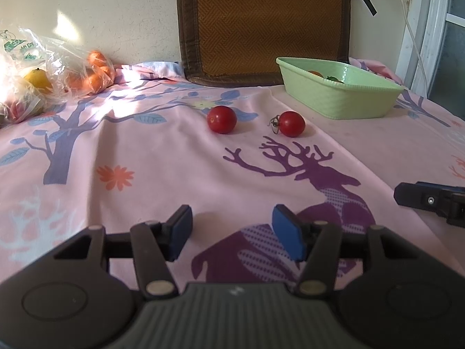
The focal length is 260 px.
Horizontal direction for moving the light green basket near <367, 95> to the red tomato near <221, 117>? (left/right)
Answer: left
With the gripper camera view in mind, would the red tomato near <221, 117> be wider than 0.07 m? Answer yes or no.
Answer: no
